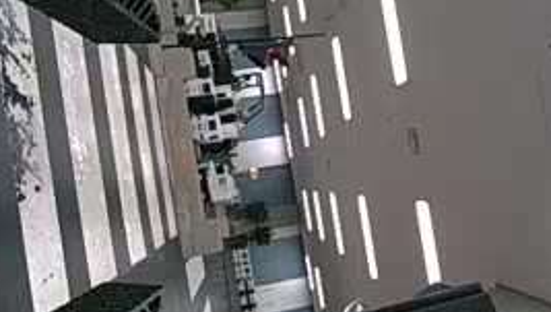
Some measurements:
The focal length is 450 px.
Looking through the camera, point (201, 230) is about 6.69 metres away.
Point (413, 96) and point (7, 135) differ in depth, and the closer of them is point (7, 135).
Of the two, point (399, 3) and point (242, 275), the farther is point (242, 275).
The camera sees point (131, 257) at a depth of 3.96 metres.
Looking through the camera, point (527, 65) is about 2.37 metres away.
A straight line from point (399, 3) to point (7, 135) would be 3.32 metres long.
